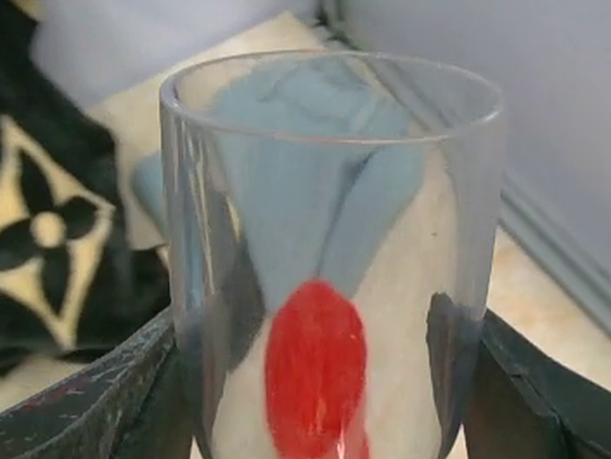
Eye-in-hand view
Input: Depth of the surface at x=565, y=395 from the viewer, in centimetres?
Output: The camera is 9.1 cm from the surface at x=565, y=395.
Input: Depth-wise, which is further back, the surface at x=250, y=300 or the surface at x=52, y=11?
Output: The surface at x=52, y=11 is deeper.
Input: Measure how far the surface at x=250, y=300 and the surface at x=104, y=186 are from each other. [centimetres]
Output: They're about 48.0 cm apart.
